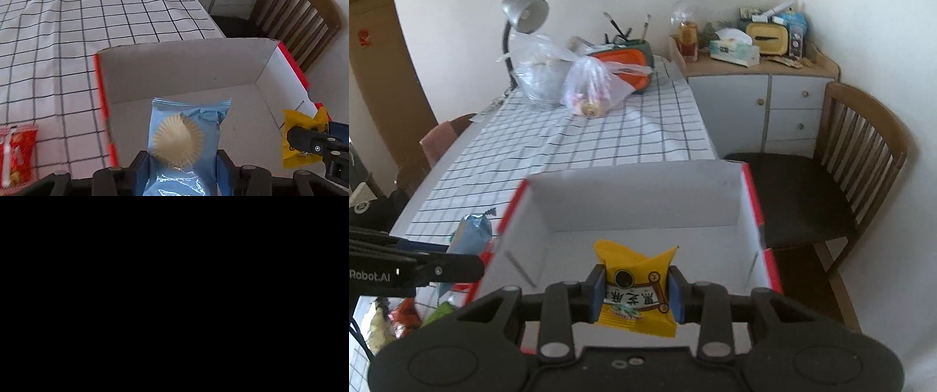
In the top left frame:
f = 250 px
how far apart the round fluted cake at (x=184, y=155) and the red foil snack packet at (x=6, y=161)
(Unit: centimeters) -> ~25.1 centimetres
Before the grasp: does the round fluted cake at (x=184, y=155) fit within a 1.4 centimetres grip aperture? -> no
